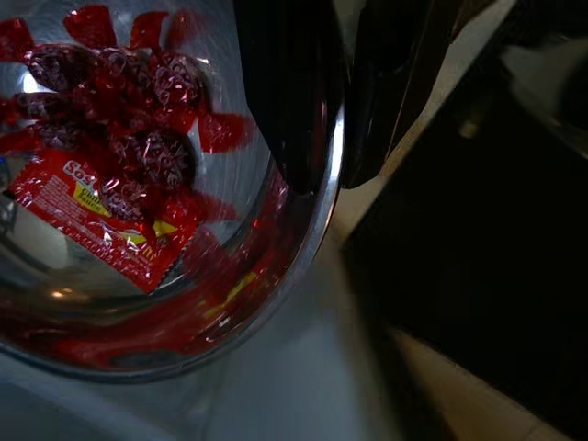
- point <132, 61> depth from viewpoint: 0.153 m
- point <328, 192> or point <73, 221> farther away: Point <73, 221>
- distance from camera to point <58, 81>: 0.160 m
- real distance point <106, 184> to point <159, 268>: 0.045 m
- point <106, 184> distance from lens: 0.164 m
